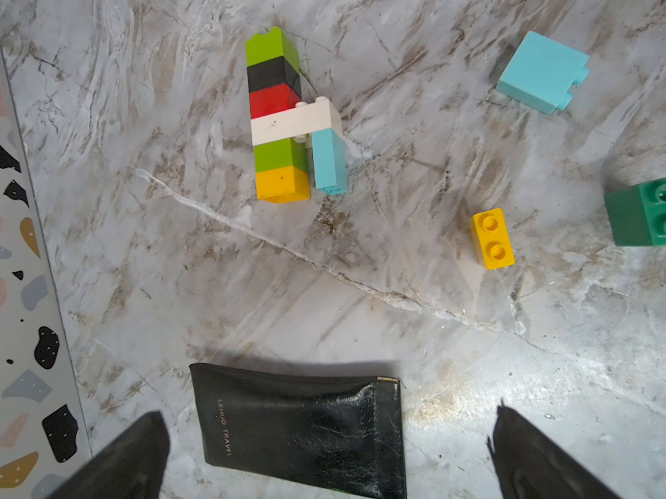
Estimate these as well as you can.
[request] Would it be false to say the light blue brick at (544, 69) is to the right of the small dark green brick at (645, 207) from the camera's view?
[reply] yes
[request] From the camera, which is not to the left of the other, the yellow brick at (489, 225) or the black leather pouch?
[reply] the yellow brick
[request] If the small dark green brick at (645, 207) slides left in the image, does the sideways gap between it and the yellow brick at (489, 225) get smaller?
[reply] yes
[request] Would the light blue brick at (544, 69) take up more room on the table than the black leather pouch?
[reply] no
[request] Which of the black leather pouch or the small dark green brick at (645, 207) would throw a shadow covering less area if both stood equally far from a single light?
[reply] the small dark green brick
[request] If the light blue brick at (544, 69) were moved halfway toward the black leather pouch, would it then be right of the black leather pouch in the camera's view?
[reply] yes
